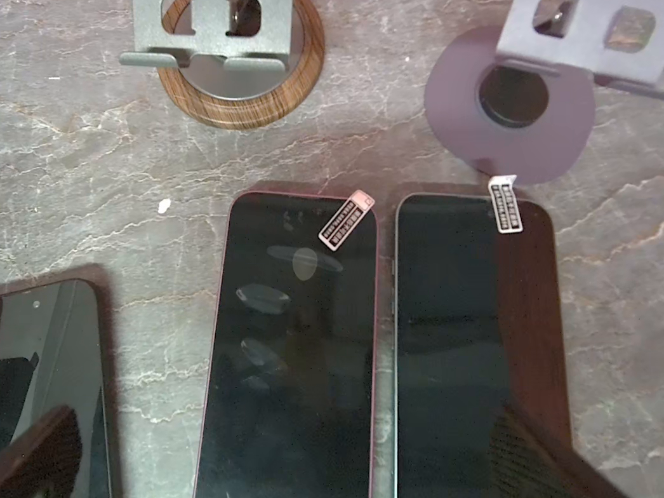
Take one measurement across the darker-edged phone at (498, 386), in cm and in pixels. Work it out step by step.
Actual size ≈ 6.8 cm
Endpoints: (396, 386), (564, 386)
Size in the image = 564 - 396 = 168 px
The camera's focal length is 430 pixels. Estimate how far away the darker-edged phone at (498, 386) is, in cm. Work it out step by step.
Distance from the camera = focal length * actual size / size in the image = 430 * 6.8 / 168 = 17.4 cm
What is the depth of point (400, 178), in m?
0.216
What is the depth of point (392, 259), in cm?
20.1
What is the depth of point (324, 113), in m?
0.229
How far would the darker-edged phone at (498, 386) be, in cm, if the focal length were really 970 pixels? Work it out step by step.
Distance from the camera = focal length * actual size / size in the image = 970 * 6.8 / 168 = 39.3 cm
